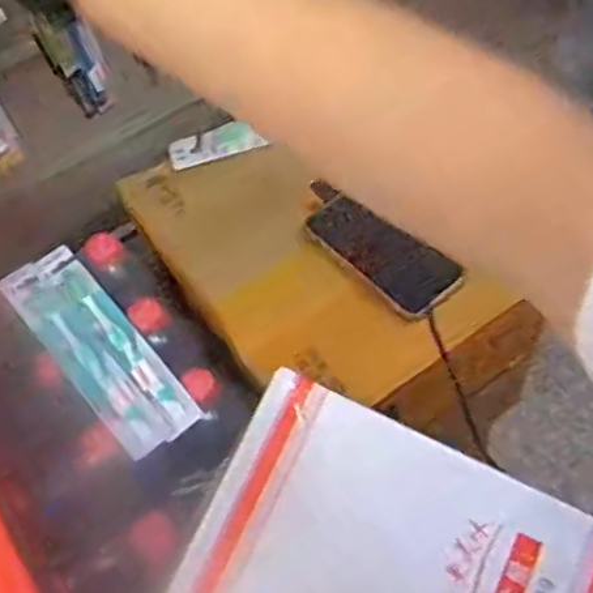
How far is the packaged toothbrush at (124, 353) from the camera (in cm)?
66.1
